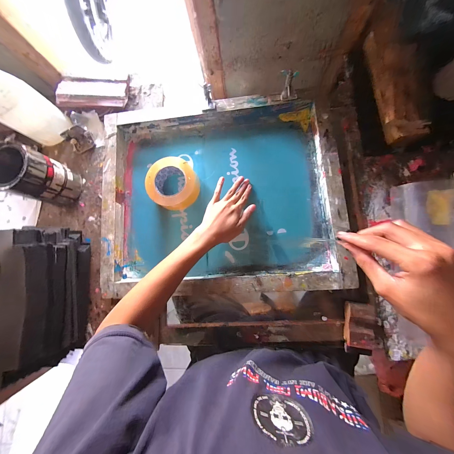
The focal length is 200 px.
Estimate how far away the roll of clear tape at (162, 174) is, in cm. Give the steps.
Opposite edges: (144, 183), (200, 183)
Actual span: about 13.9 cm
Span in the image = 200 - 144 = 56 px
Depth = focal length * actual span / span in the image = 200 * 13.9 / 56 = 49.6 cm
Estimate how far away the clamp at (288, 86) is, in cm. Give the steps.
Opposite edges: (289, 69), (287, 99)
Actual span: about 7.0 cm
Span in the image = sqrt((289 - 287)^2 + (99 - 69)^2) = 30 px
Depth = focal length * actual span / span in the image = 200 * 7.0 / 30 = 46.7 cm
